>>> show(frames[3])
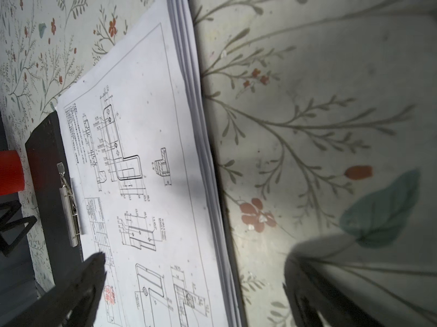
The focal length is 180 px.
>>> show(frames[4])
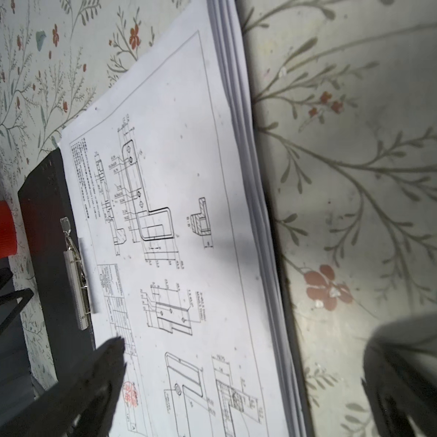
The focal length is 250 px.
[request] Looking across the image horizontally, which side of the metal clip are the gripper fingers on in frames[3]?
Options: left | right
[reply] right
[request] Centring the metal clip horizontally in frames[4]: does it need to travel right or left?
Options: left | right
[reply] right
